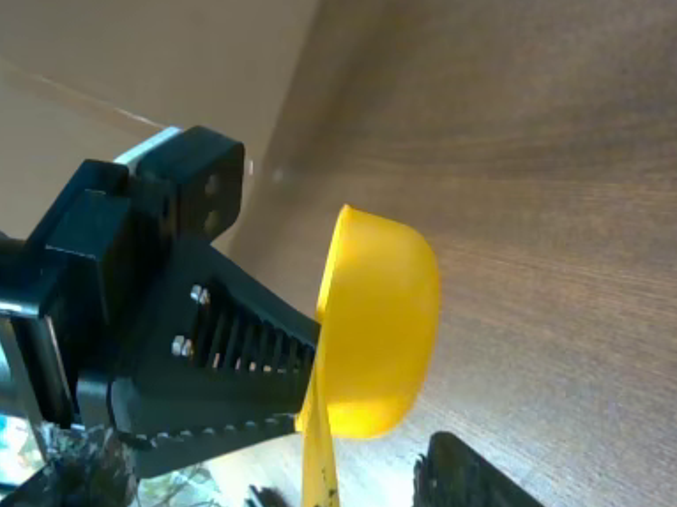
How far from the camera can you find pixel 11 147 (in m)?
0.72

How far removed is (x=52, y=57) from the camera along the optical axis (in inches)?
28.73

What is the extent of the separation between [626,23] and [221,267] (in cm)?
30.9

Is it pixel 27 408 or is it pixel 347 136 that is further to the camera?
pixel 347 136

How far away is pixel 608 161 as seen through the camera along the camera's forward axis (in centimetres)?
33.9

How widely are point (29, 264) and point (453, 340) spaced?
31.0cm

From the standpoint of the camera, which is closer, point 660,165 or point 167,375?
point 167,375

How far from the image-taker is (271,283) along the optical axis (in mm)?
694

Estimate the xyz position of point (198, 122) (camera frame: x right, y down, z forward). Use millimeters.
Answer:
(-207, -193, 828)

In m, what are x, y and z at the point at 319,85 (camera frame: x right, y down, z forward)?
(-0.028, -0.225, 0.766)

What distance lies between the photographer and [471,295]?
0.40 meters

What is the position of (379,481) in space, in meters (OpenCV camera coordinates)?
(0.028, 0.163, 0.416)

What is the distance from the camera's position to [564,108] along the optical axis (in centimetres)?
38.0

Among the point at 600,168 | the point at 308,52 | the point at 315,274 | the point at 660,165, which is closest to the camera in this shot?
the point at 660,165

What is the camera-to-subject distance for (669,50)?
12.96 inches

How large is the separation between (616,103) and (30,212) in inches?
27.76

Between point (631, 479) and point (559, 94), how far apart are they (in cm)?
23.7

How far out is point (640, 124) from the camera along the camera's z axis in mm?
329

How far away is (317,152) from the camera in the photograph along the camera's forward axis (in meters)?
0.70

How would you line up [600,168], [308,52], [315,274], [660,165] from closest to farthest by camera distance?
[660,165] < [600,168] < [315,274] < [308,52]

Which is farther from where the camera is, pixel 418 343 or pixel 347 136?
pixel 347 136

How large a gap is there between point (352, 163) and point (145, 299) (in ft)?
1.52

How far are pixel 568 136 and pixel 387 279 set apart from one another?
0.871 ft
